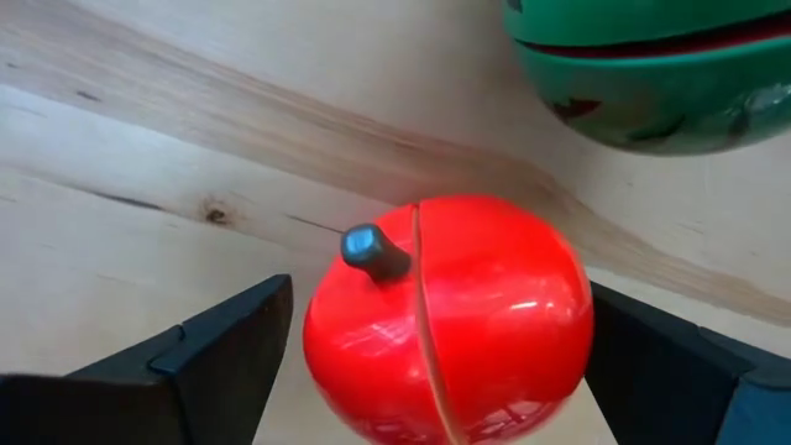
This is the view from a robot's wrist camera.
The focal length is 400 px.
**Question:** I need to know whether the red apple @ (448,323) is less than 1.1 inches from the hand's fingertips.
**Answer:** Nope.

